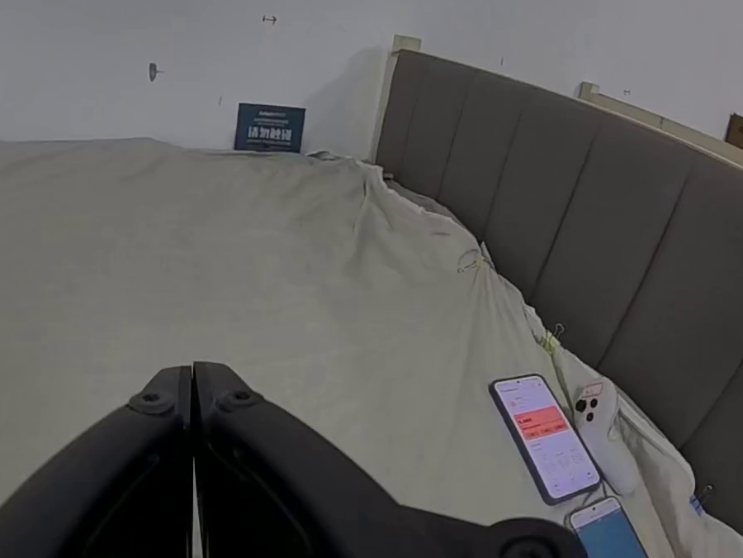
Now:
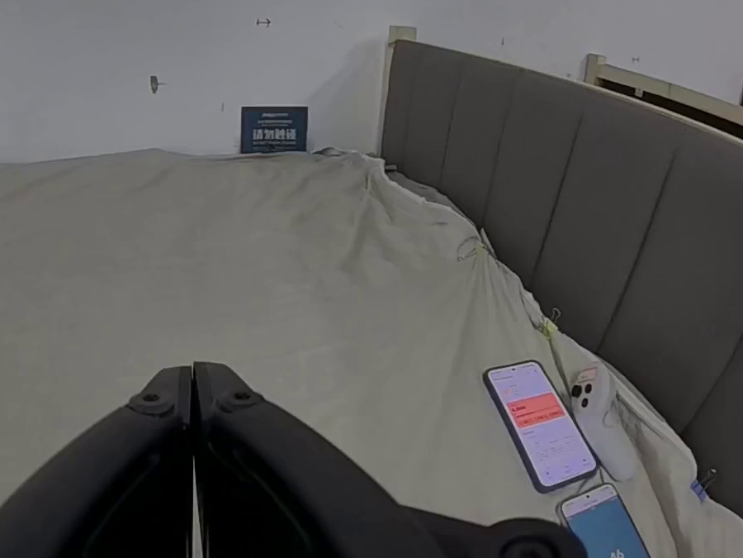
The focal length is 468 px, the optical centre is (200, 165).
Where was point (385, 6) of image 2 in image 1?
[390, 14]
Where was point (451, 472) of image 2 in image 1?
[463, 482]
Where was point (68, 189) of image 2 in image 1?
[58, 172]
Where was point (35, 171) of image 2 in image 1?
[22, 151]
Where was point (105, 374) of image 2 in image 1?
[101, 369]
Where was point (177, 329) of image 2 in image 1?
[177, 324]
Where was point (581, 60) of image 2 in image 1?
[575, 88]
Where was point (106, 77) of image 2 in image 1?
[103, 60]
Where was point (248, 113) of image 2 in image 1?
[244, 110]
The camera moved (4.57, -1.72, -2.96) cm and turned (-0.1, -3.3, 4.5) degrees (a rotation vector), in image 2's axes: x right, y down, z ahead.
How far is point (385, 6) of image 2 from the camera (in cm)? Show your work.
In image 1: (390, 14)
Lens distortion: too large to triangulate
Depth by eye ~ 112.8 cm
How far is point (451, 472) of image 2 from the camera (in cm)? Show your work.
In image 1: (463, 482)
Lens distortion: too large to triangulate
Depth by eye ~ 33.3 cm
